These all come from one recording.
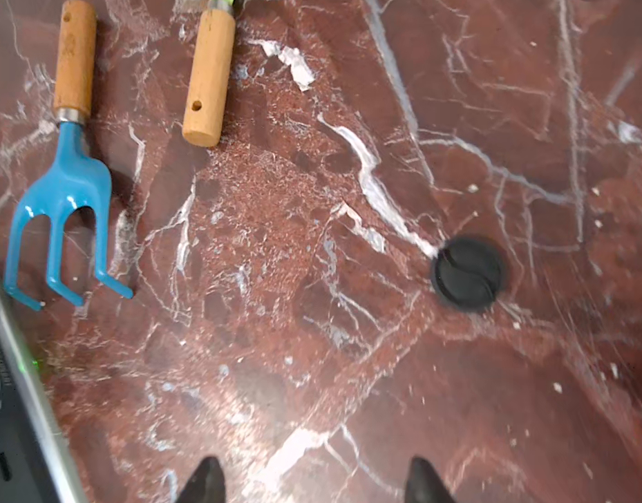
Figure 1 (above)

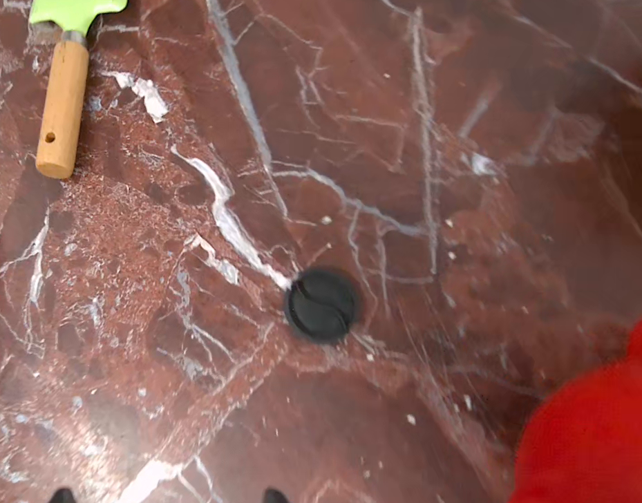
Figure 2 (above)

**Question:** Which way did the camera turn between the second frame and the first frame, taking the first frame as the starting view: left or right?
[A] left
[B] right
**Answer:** B

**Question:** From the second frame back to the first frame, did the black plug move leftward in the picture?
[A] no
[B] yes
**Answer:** A

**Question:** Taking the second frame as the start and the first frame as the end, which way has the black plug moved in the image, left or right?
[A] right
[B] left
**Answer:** A

